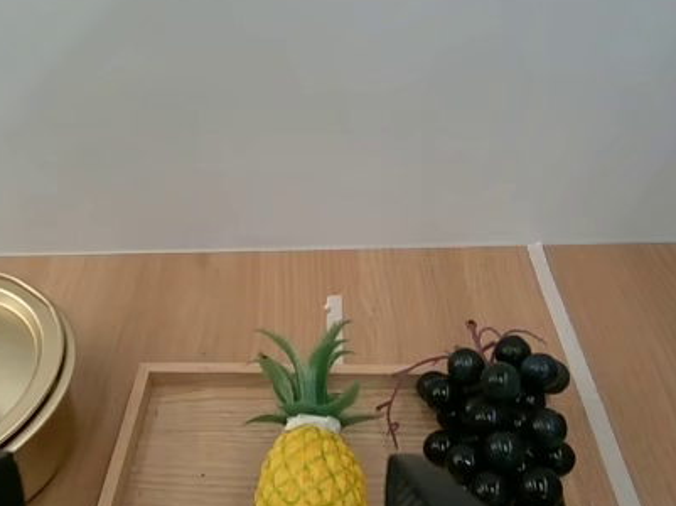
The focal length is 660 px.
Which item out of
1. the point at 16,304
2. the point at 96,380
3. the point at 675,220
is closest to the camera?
the point at 16,304

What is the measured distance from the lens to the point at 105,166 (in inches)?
19.68

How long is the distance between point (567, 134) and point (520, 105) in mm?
44

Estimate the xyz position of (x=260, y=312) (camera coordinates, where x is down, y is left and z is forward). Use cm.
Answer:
(4.6, 6.0, 49.7)

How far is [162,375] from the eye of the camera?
16.60 inches

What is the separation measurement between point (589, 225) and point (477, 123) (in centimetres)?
13.5

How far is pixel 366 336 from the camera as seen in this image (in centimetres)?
47.6

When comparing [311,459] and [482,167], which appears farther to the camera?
[482,167]

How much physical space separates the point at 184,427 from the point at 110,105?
0.236 m

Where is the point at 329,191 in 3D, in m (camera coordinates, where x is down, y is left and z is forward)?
(-0.047, 0.008, 0.519)

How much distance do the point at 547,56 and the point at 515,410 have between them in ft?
0.774

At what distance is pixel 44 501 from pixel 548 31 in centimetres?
43.1

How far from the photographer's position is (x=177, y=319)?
491 millimetres

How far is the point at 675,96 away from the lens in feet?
1.558

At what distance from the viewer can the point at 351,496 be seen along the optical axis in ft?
1.029

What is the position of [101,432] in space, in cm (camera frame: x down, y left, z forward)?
(11.8, 15.5, 41.0)

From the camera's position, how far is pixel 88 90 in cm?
45.9

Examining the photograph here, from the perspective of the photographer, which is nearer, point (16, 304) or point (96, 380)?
point (16, 304)

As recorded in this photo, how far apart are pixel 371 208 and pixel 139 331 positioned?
0.205 m

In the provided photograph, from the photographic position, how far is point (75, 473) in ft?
1.266

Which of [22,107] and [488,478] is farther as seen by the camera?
[22,107]

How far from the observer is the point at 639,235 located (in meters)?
0.550

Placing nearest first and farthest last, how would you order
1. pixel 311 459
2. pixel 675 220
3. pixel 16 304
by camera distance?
pixel 311 459 < pixel 16 304 < pixel 675 220
